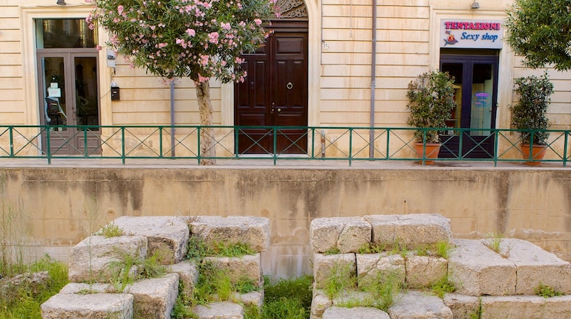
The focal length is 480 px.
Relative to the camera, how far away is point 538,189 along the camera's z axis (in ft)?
25.2

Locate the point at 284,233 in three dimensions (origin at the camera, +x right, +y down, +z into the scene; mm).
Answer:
(-24, 1177, 7568)

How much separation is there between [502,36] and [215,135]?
673 centimetres

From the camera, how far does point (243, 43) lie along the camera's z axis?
8.00m

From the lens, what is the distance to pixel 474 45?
424 inches

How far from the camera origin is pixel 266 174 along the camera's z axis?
24.5 feet

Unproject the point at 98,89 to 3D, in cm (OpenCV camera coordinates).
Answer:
(-424, -158, 1089)

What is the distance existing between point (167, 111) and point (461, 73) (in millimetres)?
6734

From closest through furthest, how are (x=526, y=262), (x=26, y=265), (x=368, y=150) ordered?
(x=526, y=262), (x=26, y=265), (x=368, y=150)

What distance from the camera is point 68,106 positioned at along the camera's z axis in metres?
11.0

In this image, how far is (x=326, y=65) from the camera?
416 inches

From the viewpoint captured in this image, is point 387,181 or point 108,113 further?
point 108,113

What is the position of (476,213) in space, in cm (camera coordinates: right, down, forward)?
(306, 86, 767)

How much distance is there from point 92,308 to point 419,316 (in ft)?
8.99

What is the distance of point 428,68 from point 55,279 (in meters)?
8.44

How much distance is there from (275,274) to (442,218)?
131 inches

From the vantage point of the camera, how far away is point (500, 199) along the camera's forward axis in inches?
302

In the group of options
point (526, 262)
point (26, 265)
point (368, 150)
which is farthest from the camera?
point (368, 150)

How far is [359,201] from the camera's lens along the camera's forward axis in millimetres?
7544

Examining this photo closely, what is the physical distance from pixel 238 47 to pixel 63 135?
539 cm

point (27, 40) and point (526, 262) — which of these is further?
point (27, 40)

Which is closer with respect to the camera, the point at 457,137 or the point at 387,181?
the point at 387,181

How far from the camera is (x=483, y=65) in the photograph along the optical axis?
11.1 m
